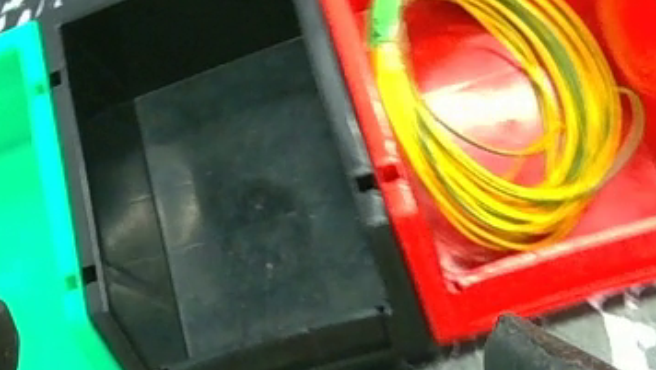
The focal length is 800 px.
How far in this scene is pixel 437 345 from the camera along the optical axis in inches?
12.42

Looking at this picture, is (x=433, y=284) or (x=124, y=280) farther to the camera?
(x=124, y=280)

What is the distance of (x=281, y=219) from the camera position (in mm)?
376

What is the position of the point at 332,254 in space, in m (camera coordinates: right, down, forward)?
(0.001, 0.032, 0.366)

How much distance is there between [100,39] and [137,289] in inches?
4.57

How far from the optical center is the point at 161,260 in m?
0.371

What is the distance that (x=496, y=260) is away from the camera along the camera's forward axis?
32.8 centimetres

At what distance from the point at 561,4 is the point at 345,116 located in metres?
0.130

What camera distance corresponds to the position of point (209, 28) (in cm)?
37.4

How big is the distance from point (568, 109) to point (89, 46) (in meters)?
0.214

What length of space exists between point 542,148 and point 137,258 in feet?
0.599

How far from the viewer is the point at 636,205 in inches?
13.51

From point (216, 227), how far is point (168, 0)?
0.107 m

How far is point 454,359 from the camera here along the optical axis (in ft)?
1.123

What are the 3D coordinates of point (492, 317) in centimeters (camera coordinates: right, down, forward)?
(6.2, 5.1, 31.0)

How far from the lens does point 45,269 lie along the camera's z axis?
0.393 meters

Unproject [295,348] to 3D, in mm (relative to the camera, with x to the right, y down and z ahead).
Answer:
(-13, 66, 316)

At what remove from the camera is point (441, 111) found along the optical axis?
375 millimetres

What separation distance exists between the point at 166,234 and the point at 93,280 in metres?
0.086
